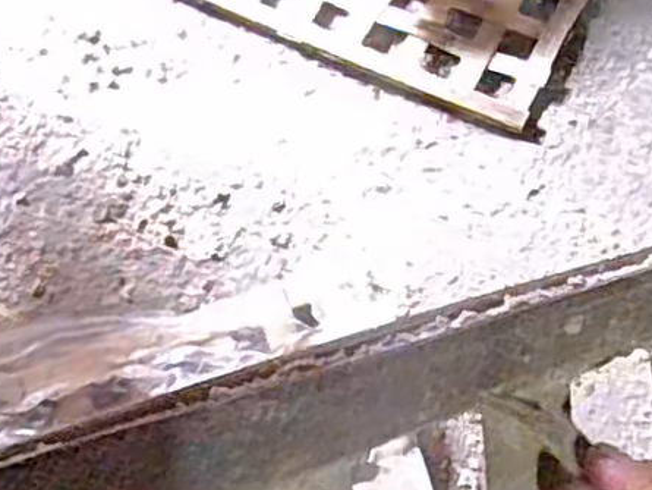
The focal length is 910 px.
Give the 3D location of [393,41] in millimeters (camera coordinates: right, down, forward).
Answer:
(79, -237, 1047)

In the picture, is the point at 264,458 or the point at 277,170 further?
the point at 277,170

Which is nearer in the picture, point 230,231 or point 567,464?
point 567,464

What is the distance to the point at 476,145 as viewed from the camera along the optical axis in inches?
38.82

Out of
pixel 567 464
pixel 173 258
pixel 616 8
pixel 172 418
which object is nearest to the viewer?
pixel 172 418

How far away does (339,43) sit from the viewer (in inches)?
41.32

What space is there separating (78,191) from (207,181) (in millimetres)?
138

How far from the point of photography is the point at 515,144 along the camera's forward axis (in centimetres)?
98.2

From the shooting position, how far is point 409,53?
40.88 inches

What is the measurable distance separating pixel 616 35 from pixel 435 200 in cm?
30.1

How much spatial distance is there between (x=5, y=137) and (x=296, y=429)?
2.968ft

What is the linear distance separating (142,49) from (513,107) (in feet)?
1.429

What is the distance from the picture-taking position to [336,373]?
0.206 metres

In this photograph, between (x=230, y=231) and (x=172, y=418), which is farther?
(x=230, y=231)

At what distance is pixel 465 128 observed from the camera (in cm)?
99.8

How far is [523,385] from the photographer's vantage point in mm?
235

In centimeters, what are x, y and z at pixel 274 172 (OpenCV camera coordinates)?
(-5.5, -7.9, 98.1)

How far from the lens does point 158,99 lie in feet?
3.388

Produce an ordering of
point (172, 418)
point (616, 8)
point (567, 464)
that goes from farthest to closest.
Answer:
point (616, 8)
point (567, 464)
point (172, 418)

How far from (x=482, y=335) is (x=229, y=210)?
75.9cm

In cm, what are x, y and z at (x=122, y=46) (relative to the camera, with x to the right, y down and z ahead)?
(-23.6, -23.2, 106.3)

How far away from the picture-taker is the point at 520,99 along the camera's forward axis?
3.290 feet

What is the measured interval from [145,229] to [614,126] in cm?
52.0
